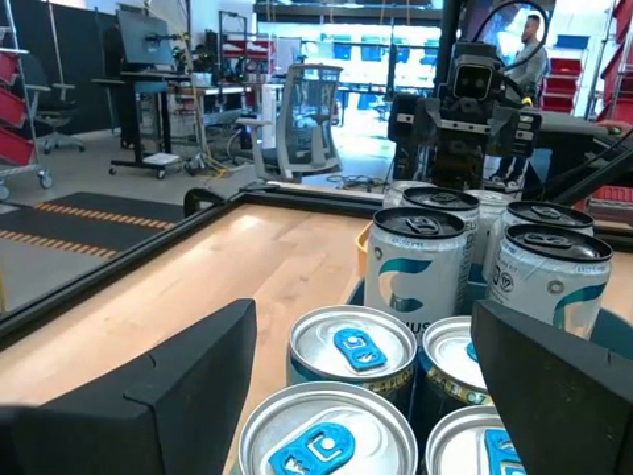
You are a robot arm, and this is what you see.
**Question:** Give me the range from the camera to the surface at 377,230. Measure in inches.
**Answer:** Roughly 9.4 in from the viewpoint.

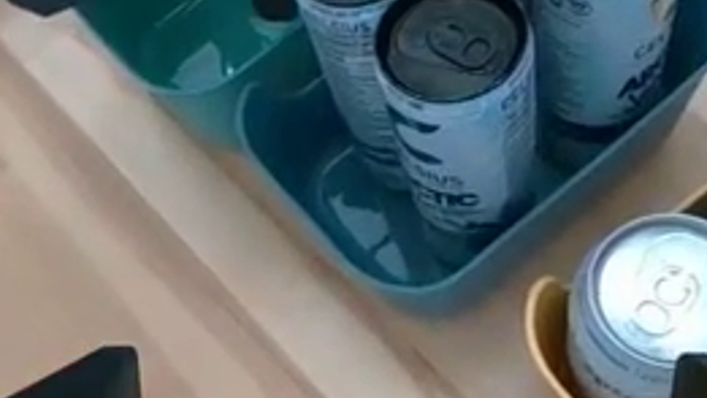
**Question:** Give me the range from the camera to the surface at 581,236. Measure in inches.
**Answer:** Roughly 17.2 in from the viewpoint.

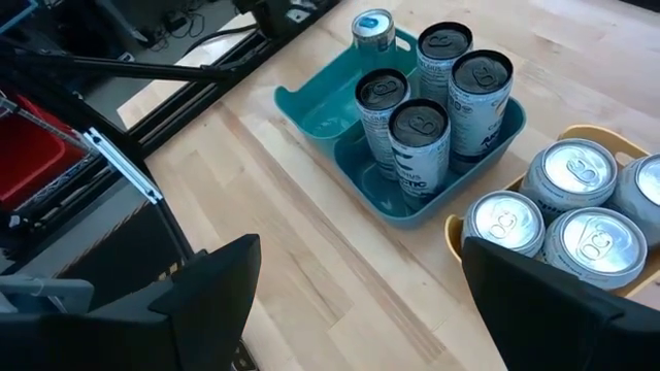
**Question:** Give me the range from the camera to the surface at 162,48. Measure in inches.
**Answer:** Roughly 94.6 in from the viewpoint.

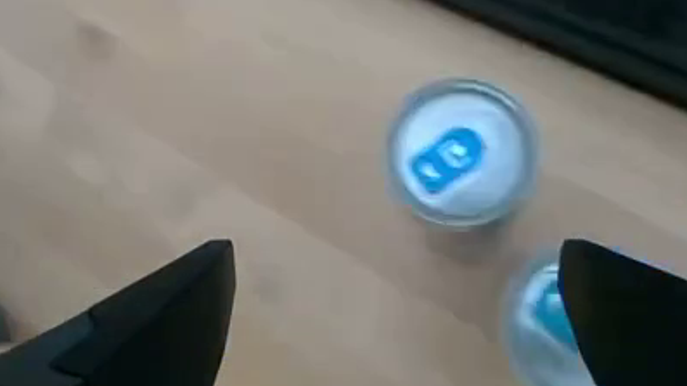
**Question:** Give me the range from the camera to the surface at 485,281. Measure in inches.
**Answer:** Roughly 11.9 in from the viewpoint.

